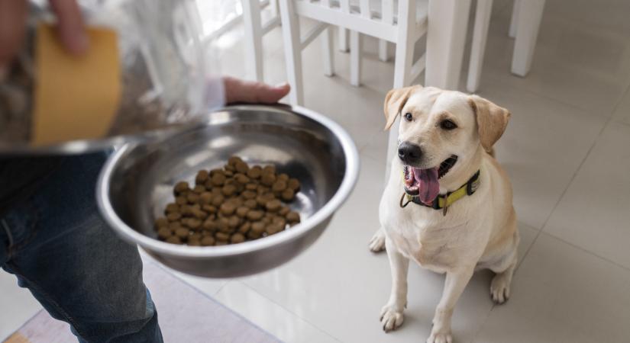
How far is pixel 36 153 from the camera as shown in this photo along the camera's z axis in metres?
0.60

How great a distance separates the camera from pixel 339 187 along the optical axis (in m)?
0.91

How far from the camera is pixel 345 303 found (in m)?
1.71

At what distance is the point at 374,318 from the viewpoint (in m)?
1.68

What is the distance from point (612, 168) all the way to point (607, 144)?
0.36 ft

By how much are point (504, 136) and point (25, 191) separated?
5.53 ft

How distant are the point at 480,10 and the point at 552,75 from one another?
474 mm

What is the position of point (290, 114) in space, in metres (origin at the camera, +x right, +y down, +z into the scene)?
(-0.04, -0.09, 1.03)

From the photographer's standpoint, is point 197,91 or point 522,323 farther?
point 522,323

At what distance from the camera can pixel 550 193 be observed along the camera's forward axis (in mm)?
1968

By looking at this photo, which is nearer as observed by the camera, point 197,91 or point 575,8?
point 197,91

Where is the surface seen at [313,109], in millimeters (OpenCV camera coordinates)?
(-6, -233, 2314)

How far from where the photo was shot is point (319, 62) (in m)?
2.54

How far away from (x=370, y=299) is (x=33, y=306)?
95 cm

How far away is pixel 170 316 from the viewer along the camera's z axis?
5.61 ft

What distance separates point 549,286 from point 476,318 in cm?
24

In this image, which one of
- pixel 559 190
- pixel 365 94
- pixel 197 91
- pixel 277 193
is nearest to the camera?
pixel 197 91

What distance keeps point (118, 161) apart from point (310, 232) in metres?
0.32

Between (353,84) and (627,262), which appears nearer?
(627,262)

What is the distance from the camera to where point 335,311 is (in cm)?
170

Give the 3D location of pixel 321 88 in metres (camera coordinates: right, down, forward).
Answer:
(0.03, -0.33, 2.41)

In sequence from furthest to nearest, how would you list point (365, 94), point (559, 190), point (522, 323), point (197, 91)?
point (365, 94), point (559, 190), point (522, 323), point (197, 91)

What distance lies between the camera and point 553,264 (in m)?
1.78
